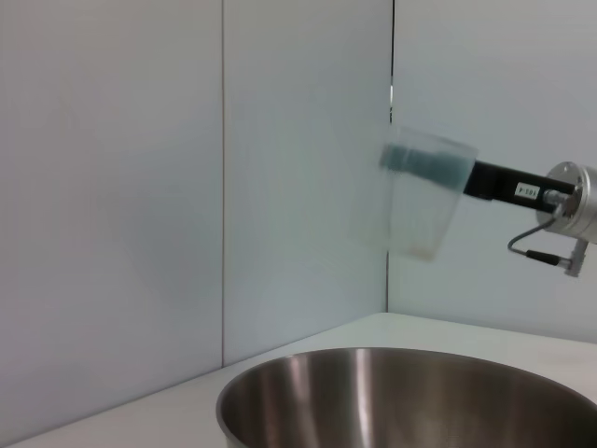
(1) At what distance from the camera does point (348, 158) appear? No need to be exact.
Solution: 86cm
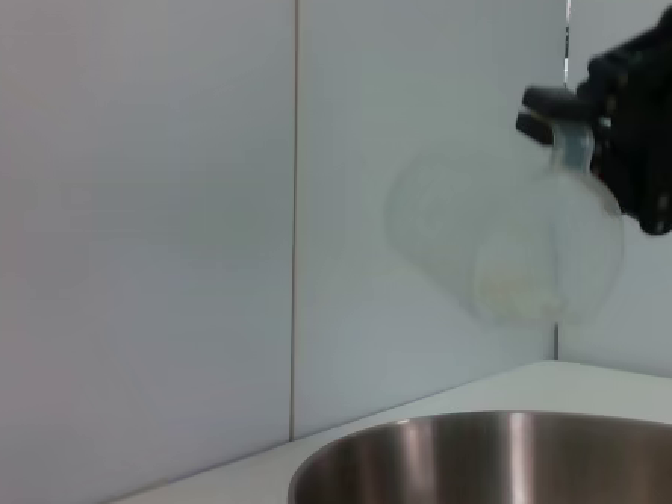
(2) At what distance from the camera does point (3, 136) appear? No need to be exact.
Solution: 50cm
